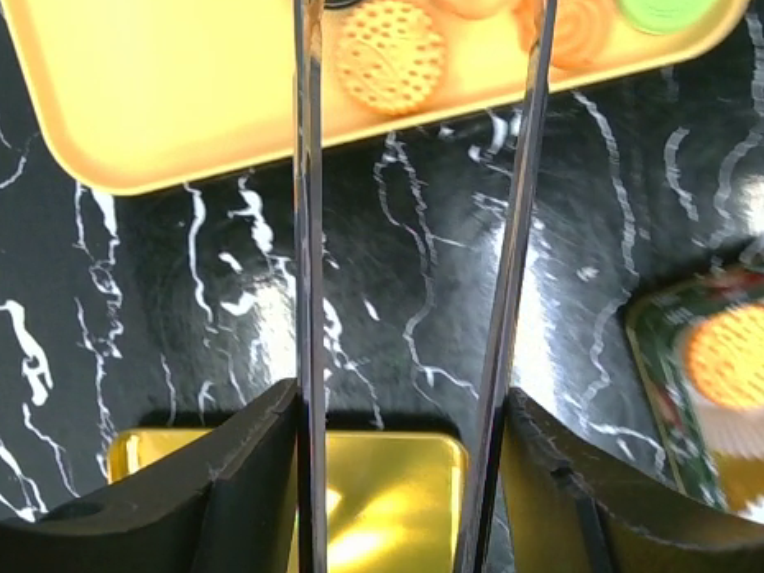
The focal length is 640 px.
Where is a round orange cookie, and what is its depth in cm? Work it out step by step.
Pixel: (393, 46)
Edges: (391, 0), (391, 114)
Size in the image = 114 − 0 = 114 px
Actual size ≈ 4.6 cm
Depth = focal length × actual size ÷ size in the image = 640 × 4.6 ÷ 114 = 25.8 cm
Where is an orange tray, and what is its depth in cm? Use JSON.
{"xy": [151, 25], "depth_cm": 27.8}
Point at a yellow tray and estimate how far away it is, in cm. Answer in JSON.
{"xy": [396, 485], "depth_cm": 31.5}
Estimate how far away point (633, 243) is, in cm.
29.3
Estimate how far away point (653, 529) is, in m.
0.07
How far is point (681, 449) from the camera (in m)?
0.28
